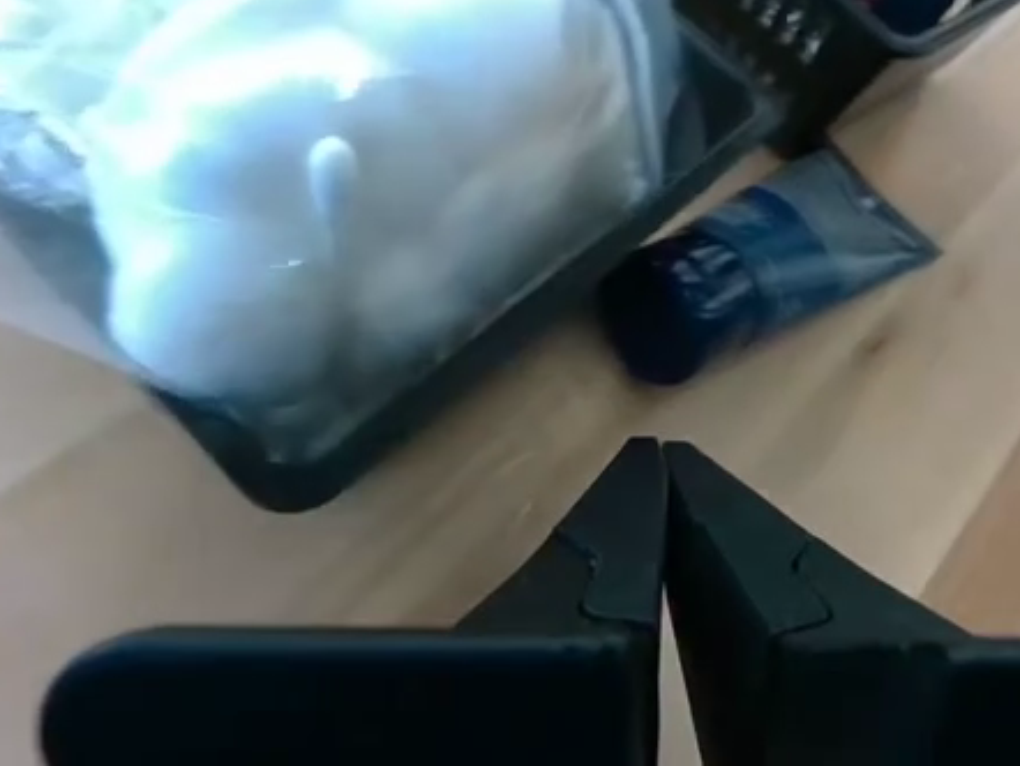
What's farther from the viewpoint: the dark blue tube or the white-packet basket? dark blue tube
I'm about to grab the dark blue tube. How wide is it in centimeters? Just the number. 3.2
